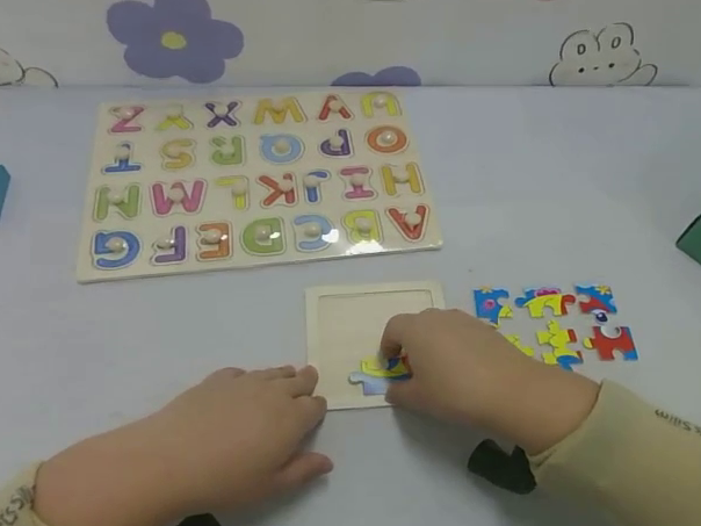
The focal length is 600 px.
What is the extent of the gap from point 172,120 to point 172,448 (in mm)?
393

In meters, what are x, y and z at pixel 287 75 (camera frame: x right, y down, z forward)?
(-0.064, -0.212, 0.613)

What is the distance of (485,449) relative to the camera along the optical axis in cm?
39.9

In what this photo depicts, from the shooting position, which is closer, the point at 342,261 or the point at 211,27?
the point at 342,261

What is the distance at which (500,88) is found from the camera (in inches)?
25.01

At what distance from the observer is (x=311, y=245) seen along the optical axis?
0.510 meters

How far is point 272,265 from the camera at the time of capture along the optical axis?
50.1 cm

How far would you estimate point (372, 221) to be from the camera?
522 millimetres

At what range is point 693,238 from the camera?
0.498 metres

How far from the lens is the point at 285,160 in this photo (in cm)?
56.3

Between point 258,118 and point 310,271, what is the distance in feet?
0.659

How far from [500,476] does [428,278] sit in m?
0.179

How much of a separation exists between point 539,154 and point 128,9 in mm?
410

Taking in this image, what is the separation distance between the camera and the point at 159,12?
54.7 centimetres

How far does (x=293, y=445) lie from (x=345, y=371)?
0.106 metres

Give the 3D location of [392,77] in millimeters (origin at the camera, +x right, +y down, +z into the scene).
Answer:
(45, -218, 627)

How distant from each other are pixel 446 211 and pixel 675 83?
0.336 meters

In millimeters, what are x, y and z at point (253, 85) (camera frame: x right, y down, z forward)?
(-101, -206, 630)

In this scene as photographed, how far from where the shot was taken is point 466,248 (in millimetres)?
514

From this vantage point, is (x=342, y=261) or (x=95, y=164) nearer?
(x=342, y=261)
